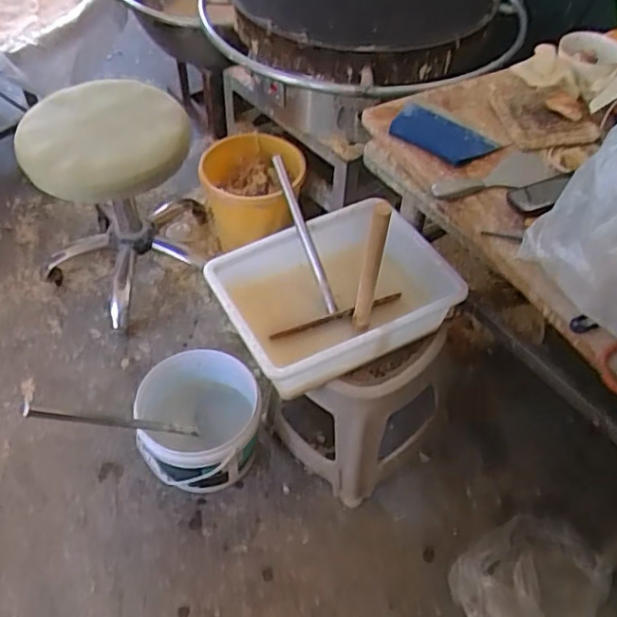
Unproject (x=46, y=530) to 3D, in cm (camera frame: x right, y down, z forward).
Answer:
(-48.7, 41.2, 117.3)

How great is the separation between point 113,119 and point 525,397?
100.5 centimetres

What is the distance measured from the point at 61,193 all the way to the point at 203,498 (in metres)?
0.641

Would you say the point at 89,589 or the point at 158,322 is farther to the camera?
the point at 158,322

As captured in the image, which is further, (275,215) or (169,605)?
(275,215)

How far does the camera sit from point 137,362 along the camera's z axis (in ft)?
4.630

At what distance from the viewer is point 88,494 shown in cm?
121.8

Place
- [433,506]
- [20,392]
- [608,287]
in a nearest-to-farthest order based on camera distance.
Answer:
[608,287], [433,506], [20,392]

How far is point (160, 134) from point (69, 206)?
22.52 inches

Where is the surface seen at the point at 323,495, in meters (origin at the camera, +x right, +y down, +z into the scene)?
(0.028, 0.359, 1.211)

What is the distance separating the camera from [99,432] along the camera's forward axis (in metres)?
1.310

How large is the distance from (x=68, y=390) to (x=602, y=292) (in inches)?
44.59

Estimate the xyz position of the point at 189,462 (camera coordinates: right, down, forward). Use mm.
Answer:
(-211, 274, 1121)

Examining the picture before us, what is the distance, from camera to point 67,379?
1.406 m

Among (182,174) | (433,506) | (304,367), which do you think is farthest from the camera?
(182,174)

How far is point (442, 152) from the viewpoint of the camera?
960mm

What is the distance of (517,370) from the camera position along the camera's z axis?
52.46 inches

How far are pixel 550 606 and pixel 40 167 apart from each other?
1.196 m

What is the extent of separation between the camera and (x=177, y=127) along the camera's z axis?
1242 millimetres

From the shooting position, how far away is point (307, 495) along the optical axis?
47.71 inches

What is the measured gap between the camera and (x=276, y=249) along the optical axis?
1.063 m

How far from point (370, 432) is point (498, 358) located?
43.2 cm

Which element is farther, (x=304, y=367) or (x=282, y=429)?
(x=282, y=429)
